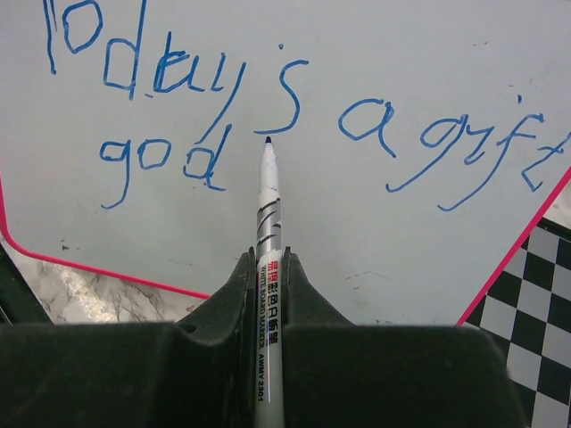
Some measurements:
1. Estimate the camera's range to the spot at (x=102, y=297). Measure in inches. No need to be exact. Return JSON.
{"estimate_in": 14}
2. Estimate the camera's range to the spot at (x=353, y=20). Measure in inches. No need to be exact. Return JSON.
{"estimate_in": 8}
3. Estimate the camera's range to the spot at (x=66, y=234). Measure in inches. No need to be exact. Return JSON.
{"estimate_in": 11}
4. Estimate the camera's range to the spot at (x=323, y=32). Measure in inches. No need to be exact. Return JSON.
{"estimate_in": 9}
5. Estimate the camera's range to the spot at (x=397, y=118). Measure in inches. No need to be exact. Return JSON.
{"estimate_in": 10}
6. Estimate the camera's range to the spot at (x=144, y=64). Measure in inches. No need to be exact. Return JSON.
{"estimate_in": 9}
